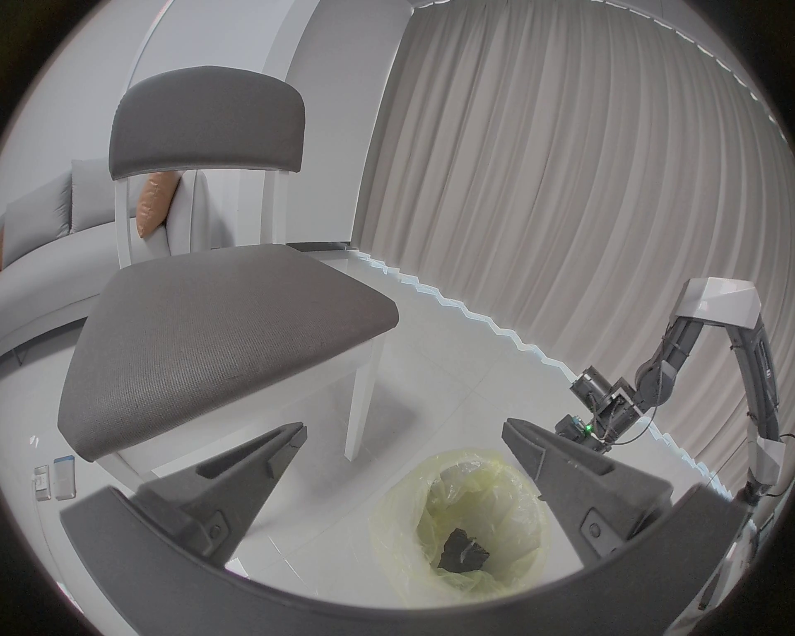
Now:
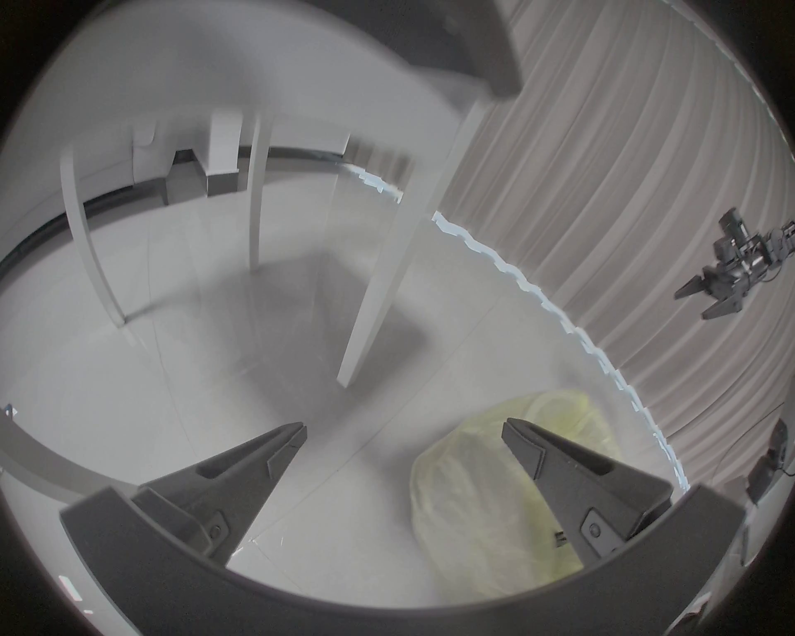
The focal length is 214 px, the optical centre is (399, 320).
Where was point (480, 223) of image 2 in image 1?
[473, 294]
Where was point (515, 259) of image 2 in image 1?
[510, 322]
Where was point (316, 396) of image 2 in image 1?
[329, 466]
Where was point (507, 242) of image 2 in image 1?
[500, 307]
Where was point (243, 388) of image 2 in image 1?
hidden
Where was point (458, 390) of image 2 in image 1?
hidden
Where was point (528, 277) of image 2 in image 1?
[522, 337]
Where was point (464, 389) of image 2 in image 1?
hidden
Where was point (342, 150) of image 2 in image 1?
[348, 238]
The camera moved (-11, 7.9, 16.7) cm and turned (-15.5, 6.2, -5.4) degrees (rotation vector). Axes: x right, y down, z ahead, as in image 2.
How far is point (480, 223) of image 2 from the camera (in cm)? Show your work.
In image 1: (473, 294)
Lens distortion: too large to triangulate
Depth ≈ 122.0 cm
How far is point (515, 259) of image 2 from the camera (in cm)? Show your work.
In image 1: (510, 322)
Lens distortion: too large to triangulate
Depth ≈ 117.1 cm
